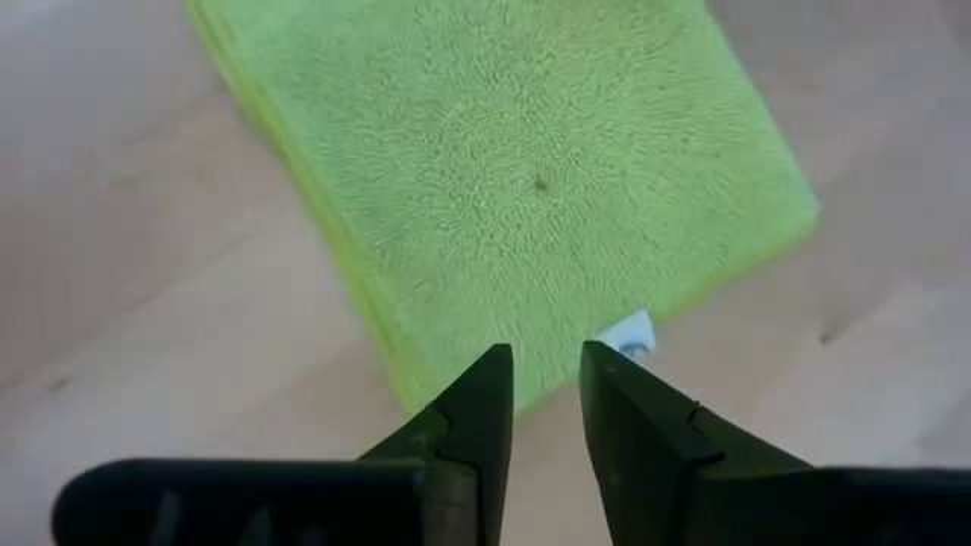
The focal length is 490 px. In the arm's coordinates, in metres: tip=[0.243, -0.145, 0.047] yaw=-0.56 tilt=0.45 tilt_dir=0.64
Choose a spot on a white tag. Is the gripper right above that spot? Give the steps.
White tag: pixel (628, 334)
Going straight down, the gripper lands at: (495, 347)
Gap right in the picture ~ 0.045 m
Gap up in the picture ~ 0.004 m
Picture right, in the arm's axes = (cos(yaw), sin(yaw)) = (cos(-0.56), sin(-0.56)) = (0.847, -0.531)
Picture up, in the arm's axes = (-sin(yaw), cos(yaw)) = (0.531, 0.847)
Move = gap right * picture right + gap up * picture up = 0.045 * (0.847, -0.531) + 0.004 * (0.531, 0.847) = (0.040, -0.021) m
Target = tip + move = (0.243, -0.145) + (0.040, -0.021) = (0.283, -0.166) m
Length of the move = sqrt(0.040**2 + (-0.021)**2) = 0.045 m
Lined up (within 0.02 m)? 0.045 >= 0.02, so no
